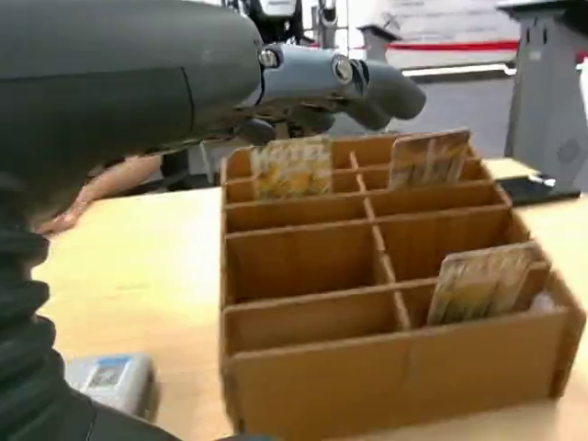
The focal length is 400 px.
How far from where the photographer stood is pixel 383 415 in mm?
224

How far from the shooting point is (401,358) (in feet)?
0.688

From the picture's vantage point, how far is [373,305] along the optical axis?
0.227 metres

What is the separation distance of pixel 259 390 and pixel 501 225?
0.640ft

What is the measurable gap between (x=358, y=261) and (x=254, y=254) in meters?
0.070

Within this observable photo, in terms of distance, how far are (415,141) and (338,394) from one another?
16.1 cm

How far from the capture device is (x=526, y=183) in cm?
55.5

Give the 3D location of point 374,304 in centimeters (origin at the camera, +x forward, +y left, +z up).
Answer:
(22.7, -4.7, -4.9)

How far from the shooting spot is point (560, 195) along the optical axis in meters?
0.517

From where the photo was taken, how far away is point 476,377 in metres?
0.221

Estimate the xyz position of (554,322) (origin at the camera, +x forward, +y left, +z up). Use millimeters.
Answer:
(214, -150, -59)

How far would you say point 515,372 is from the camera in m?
0.224

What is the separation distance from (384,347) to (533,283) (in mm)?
108

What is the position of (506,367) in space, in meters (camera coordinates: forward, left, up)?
(0.222, -0.125, -0.087)

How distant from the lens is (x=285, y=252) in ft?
0.858

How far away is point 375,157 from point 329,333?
0.525 feet

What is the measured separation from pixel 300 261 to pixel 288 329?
0.052m

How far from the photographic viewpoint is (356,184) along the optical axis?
30.0 cm
